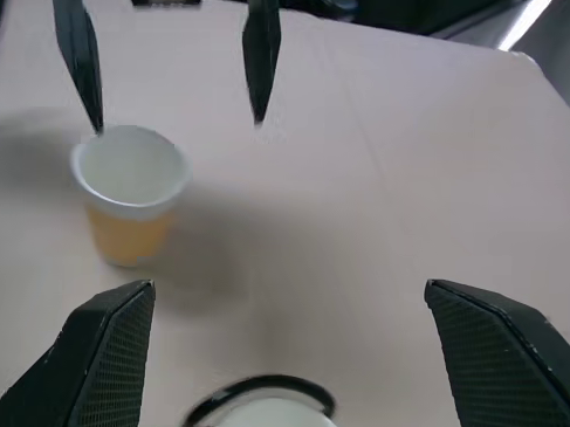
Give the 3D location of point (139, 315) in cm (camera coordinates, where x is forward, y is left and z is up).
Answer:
(9.1, 3.0, -2.1)

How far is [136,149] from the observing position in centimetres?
30.9

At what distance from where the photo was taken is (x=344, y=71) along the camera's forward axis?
0.60m

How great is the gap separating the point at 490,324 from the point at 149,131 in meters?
0.27

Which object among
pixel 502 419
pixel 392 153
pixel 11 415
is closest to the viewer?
pixel 11 415

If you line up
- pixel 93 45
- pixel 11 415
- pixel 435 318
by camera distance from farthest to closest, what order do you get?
pixel 93 45 > pixel 435 318 > pixel 11 415

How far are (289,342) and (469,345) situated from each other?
0.872 ft

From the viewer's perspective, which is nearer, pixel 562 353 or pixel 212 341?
pixel 562 353

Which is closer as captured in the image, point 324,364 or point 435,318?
point 435,318

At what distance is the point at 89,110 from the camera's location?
0.647 ft

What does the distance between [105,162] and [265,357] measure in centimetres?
17.6

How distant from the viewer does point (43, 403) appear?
58 millimetres

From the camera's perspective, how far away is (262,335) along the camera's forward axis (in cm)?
33.9

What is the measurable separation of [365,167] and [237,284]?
21.6cm

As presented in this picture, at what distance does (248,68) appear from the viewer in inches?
9.05

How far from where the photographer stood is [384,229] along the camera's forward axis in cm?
45.4

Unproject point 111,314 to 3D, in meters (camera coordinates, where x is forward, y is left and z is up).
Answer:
(0.076, 0.030, -0.017)

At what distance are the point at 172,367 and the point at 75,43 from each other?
210 millimetres

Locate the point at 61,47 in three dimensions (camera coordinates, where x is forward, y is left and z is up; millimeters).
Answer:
(188, 94, 70)

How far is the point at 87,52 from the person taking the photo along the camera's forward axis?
7.54 inches

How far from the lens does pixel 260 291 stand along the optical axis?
1.190 feet

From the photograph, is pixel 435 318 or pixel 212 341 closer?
pixel 435 318

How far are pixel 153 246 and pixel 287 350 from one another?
125mm
